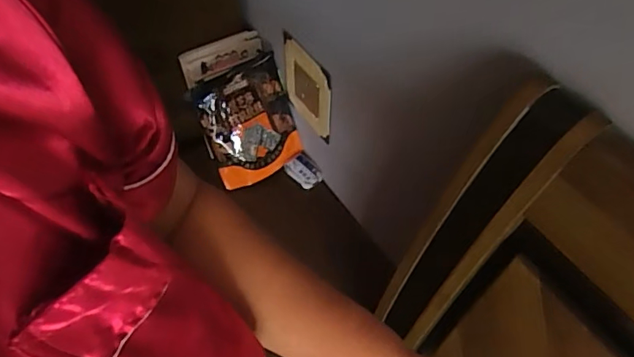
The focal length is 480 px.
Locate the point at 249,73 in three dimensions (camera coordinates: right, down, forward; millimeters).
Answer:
(-152, -238, 1083)

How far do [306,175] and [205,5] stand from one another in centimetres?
44.1

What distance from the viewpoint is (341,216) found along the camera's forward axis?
108.0cm

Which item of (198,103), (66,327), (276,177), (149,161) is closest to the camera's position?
(66,327)

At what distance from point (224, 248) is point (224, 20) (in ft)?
2.82

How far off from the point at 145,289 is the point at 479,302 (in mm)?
424

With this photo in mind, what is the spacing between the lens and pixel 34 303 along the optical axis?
0.15 metres

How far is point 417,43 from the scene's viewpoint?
66.8cm

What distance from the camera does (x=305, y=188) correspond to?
45.33 inches

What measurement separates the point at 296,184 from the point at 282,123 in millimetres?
150

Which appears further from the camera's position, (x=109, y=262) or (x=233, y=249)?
(x=233, y=249)

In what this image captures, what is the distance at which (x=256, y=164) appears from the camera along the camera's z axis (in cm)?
112.3

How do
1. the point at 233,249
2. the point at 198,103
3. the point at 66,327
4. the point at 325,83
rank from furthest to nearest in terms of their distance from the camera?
1. the point at 198,103
2. the point at 325,83
3. the point at 233,249
4. the point at 66,327

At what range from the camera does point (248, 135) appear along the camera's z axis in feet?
3.58

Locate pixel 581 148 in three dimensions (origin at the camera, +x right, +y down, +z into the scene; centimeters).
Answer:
(22.4, -2.6, 40.2)

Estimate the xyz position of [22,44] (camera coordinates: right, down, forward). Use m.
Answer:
(-0.091, -0.042, 0.149)

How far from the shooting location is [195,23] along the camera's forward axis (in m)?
1.06

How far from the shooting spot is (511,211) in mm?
453

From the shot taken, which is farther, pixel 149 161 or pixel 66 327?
pixel 149 161

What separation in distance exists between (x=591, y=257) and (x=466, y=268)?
131 millimetres

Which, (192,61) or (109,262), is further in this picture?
(192,61)

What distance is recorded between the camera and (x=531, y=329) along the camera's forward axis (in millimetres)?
478

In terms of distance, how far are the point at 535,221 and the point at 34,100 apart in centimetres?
41.7
